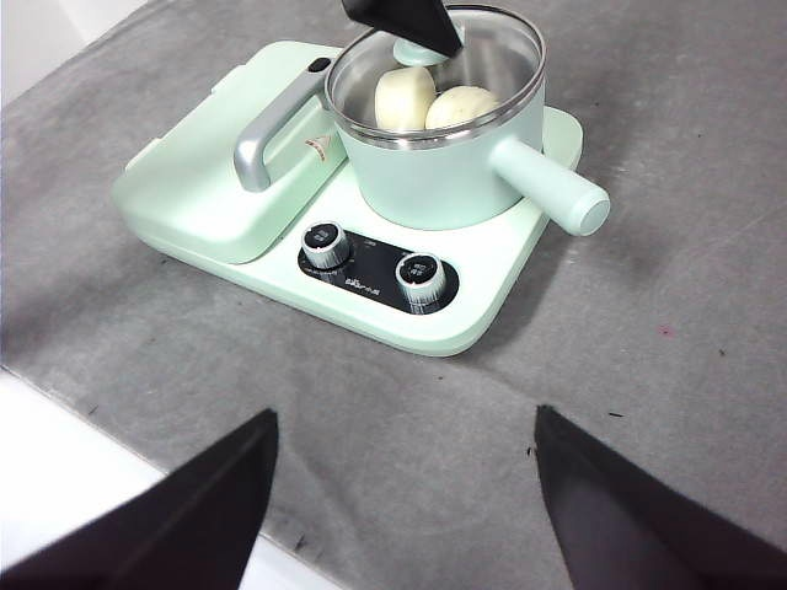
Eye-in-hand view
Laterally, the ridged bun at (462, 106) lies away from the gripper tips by 4.3 cm right.
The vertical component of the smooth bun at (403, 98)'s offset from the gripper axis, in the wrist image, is 5.7 cm up.
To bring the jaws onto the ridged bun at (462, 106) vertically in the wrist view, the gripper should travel 5.3 cm up.
